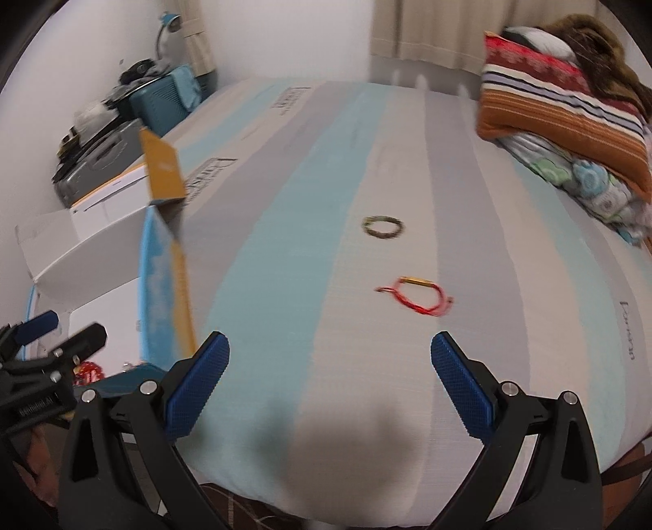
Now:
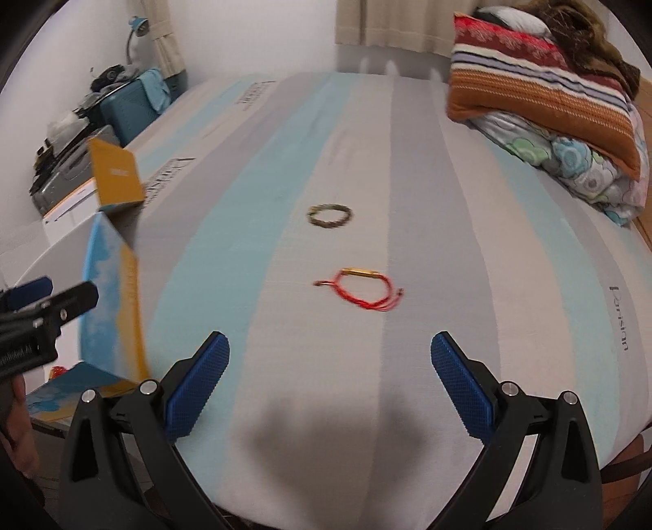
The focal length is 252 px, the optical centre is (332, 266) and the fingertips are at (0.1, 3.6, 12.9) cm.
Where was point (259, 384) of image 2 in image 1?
[328, 383]
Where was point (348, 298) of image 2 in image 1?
[407, 304]
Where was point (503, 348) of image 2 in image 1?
[532, 355]
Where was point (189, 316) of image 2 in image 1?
[250, 317]
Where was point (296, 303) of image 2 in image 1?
[360, 308]
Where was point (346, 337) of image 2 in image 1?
[407, 339]
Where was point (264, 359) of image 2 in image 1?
[332, 359]
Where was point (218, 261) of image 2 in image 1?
[277, 264]
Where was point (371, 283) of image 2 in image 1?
[425, 291]
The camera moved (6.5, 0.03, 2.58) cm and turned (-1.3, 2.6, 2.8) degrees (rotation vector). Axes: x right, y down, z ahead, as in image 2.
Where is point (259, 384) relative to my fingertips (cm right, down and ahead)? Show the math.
Match in image 1: (328, 383)
Lens distortion: too large to triangulate
Depth by eye: about 23.5 cm
Right of the camera: about -7.7 cm
Down from the camera: about 12.4 cm
From the fingertips = (right, down, depth) - fingertips = (-7.7, 12.4, 23.5) - (0.1, 3.6, 12.9) = (-7.8, 8.8, 10.6) cm
Between the fingers? no
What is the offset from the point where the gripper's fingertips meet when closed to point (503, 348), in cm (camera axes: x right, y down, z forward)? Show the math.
Match in image 1: (532, 355)
Lens distortion: too large to triangulate
Depth by eye: about 24.4 cm
Right of the camera: about 20.9 cm
Down from the camera: about 10.1 cm
From the fingertips = (right, down, depth) - fingertips = (20.9, 10.1, 24.4) - (0.1, 3.6, 12.9) = (20.8, 6.5, 11.5) cm
Between the fingers? no
